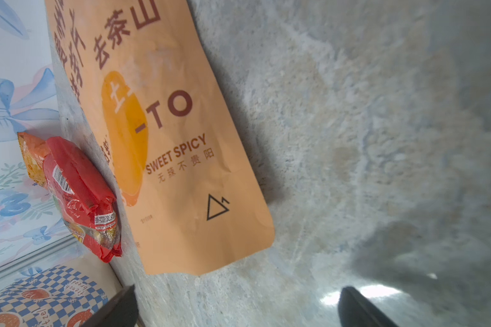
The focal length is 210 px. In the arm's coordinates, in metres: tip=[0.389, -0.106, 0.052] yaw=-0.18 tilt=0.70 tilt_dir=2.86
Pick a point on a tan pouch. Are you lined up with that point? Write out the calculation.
Tan pouch: at (141, 76)
Where the gripper would land if it went straight down: (289, 247)
Error right in the picture: about -0.075 m
Error up in the picture: about 0.085 m
Picture right, in the arm's axes = (cos(yaw), sin(yaw)) = (cos(-0.18), sin(-0.18)) = (0.984, -0.179)
Picture up, in the arm's axes = (-sin(yaw), cos(yaw)) = (0.179, 0.984)
Move = error right * picture right + error up * picture up = -0.075 * (0.984, -0.179) + 0.085 * (0.179, 0.984) = (-0.059, 0.097) m
New position = tip + move = (0.389, -0.106) + (-0.059, 0.097) = (0.330, -0.009) m
Distance to move = sqrt((-0.059)^2 + 0.097^2) = 0.114 m
Lined up (within 0.02 m)? 0.114 >= 0.02, so no
